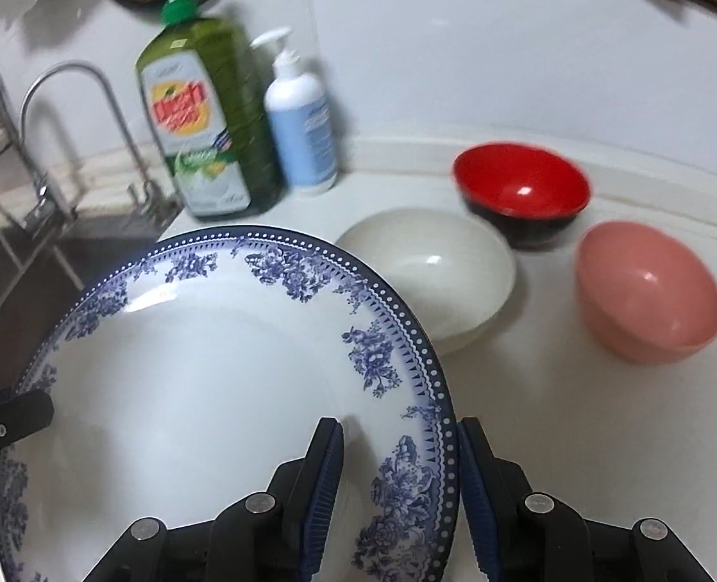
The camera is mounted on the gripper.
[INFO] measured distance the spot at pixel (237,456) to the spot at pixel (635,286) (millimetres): 304
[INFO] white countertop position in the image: (680,459)
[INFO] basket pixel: not in frame
